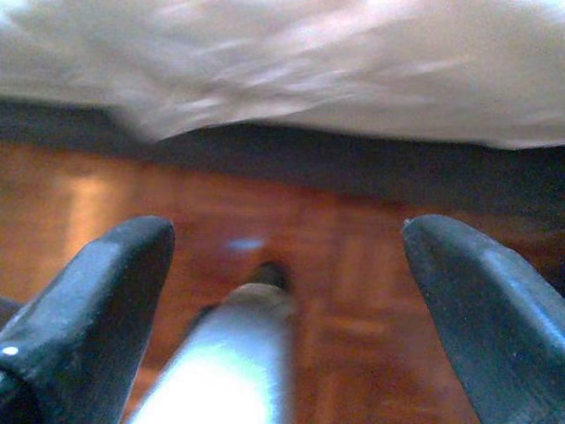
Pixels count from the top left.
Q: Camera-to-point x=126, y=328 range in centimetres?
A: 7.1 cm
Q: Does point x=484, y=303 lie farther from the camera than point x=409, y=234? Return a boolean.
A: false
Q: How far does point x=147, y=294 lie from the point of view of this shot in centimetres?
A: 8.1 cm
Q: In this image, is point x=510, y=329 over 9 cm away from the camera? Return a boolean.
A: false
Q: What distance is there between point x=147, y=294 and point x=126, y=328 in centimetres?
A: 1.1 cm
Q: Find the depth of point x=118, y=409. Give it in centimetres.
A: 7.1 cm
